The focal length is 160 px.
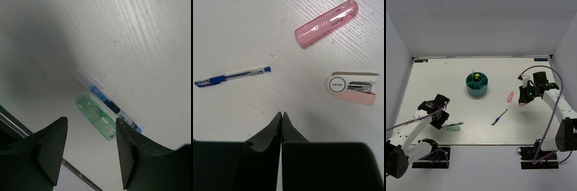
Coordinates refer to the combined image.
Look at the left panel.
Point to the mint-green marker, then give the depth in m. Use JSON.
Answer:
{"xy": [96, 117], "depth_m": 0.231}

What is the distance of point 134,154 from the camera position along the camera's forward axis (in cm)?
7.0

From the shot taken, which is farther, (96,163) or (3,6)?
(96,163)

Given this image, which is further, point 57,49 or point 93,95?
point 93,95

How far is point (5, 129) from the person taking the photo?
22.4 centimetres

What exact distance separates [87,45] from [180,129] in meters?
0.217

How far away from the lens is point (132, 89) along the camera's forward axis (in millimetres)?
213

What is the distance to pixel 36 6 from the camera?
0.149 metres

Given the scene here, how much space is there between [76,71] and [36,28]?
0.063 meters

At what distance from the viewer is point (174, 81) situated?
8.37 inches

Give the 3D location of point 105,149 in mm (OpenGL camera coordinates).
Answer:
(18, -97, -279)

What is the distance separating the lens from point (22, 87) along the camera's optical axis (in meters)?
0.194

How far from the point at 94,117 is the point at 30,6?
0.156 metres

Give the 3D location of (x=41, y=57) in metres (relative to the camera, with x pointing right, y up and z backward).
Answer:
(-0.061, 0.043, -0.176)

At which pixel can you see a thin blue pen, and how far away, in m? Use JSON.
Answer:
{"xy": [107, 102], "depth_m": 0.218}

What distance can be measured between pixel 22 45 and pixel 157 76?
0.549 ft

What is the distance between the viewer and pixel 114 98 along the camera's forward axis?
21.8cm

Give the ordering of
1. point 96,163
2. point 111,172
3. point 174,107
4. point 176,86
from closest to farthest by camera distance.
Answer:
point 176,86 → point 174,107 → point 96,163 → point 111,172

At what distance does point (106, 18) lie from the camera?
161 mm
